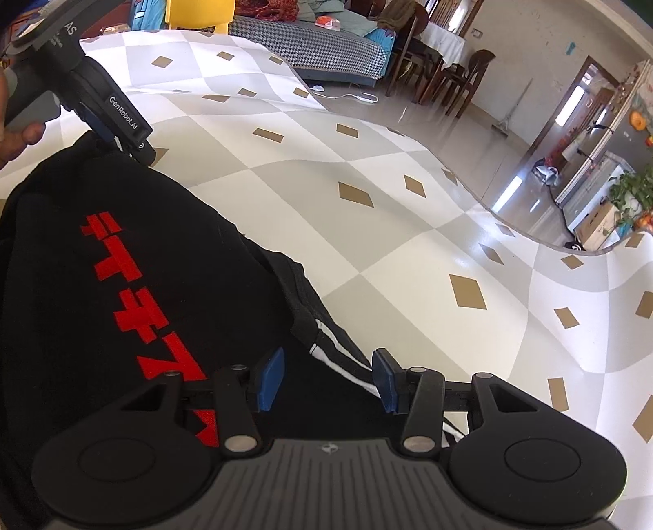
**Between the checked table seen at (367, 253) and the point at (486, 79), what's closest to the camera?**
It looks like the checked table seen at (367, 253) is nearer.

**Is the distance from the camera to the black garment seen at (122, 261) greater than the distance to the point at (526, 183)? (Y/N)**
N

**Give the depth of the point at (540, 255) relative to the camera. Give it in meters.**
The depth is 0.525 m.

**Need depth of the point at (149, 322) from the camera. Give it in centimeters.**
Estimated at 16.2 cm.

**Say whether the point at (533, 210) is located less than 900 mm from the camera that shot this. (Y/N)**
N

